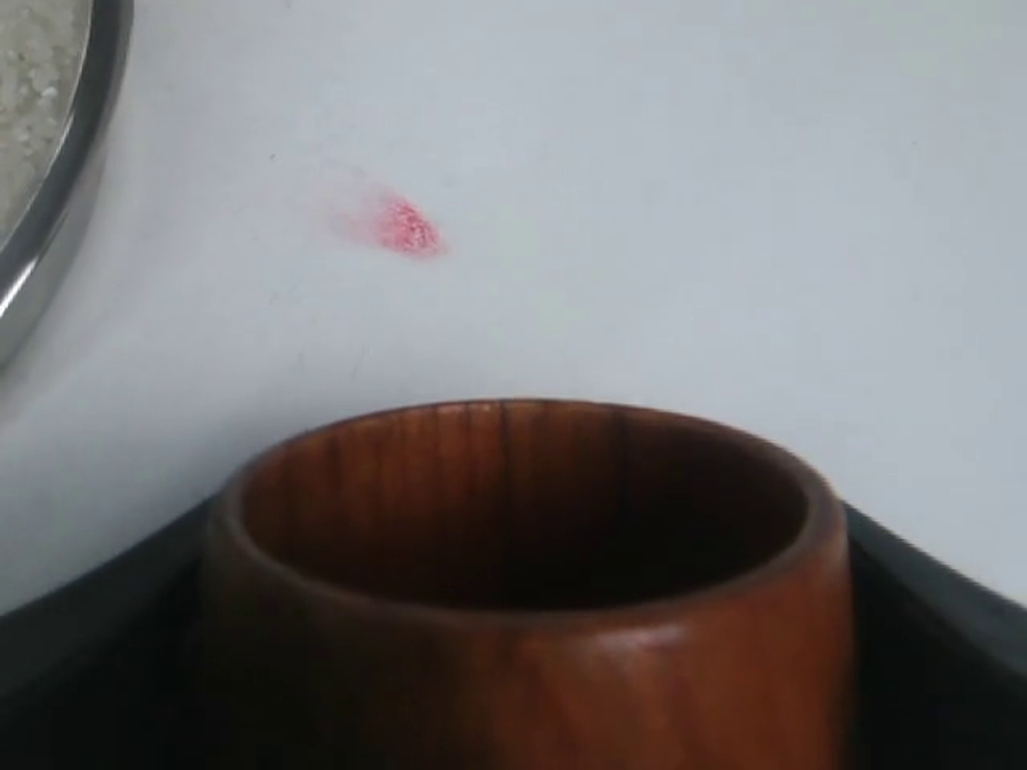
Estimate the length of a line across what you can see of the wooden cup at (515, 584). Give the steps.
Physical size ≈ 6.9 cm
Endpoints: (202, 584), (849, 584)
Size in pixels = 849 - 202 = 647 px
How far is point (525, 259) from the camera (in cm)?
17.0
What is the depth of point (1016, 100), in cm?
18.3
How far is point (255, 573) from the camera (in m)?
0.076
